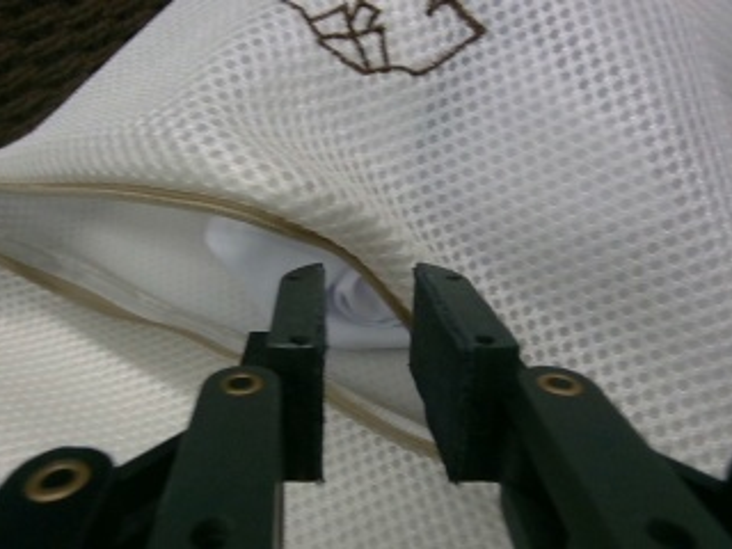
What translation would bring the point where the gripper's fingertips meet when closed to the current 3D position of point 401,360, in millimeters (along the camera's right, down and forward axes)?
(10, 17, 23)

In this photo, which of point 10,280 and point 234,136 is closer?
point 234,136

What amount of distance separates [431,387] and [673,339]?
0.189ft

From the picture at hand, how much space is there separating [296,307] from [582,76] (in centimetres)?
8.1

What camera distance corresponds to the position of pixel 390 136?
0.120 meters

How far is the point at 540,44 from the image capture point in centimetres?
11.3

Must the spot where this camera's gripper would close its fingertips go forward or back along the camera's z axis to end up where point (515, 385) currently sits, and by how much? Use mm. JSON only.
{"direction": "back", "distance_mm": 41}

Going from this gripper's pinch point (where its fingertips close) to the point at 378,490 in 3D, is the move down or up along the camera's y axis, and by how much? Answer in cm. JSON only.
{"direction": "down", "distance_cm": 4.4}

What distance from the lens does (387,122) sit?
120mm

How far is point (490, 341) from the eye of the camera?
7.5cm

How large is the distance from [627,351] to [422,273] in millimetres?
50

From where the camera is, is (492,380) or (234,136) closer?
(492,380)

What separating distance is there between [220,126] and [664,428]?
0.360 ft

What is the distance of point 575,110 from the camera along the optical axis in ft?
0.369

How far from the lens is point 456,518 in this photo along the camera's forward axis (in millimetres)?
105

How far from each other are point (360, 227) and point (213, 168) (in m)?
0.033

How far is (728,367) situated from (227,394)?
0.098 meters

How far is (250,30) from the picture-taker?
4.38 inches

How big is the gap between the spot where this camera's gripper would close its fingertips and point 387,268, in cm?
0.9

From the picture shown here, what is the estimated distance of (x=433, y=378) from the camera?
0.277ft

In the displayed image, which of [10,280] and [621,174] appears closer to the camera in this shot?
[621,174]

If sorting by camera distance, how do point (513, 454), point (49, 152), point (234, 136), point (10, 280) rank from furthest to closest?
point (10, 280)
point (49, 152)
point (234, 136)
point (513, 454)

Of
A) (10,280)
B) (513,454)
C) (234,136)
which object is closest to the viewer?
(513,454)

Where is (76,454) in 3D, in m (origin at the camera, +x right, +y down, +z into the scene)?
(-0.036, 0.022, 0.058)

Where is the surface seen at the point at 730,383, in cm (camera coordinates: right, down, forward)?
(7.2, 2.2, 10.4)

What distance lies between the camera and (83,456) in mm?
58

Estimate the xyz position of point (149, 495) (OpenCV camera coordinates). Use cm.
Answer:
(-2.8, 2.8, 6.1)
